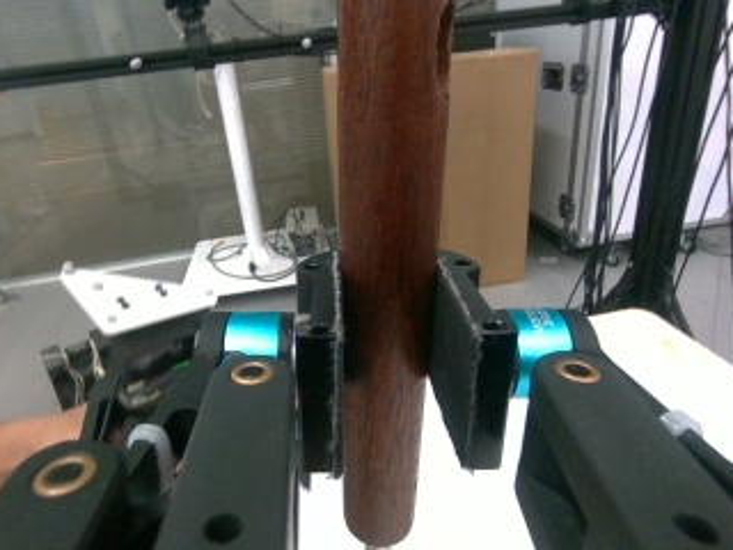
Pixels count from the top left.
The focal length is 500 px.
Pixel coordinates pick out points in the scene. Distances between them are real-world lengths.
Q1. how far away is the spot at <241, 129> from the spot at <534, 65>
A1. 1.17 m.

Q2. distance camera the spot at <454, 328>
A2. 0.09 m.

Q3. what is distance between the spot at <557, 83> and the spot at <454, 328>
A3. 2.27 m.

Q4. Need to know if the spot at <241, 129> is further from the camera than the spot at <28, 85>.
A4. Yep.

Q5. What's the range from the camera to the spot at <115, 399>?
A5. 0.26 m.

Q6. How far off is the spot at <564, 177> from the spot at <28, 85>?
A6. 1.94 m.

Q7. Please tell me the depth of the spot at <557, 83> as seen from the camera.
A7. 2.08 m.

